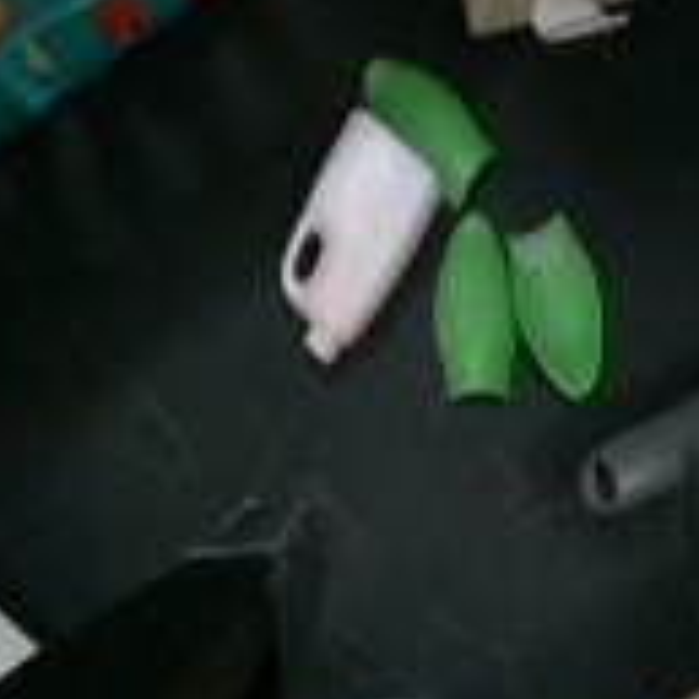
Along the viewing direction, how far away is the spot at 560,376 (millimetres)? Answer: Depth: 330 millimetres.
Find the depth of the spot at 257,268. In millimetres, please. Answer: 352 millimetres, roughly.
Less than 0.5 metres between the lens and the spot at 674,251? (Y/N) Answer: Y
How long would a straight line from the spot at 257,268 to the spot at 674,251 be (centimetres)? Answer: The distance is about 17.3 centimetres.
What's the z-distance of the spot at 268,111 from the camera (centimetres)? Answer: The depth is 36.1 centimetres.
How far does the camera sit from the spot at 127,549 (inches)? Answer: That's 13.4 inches.
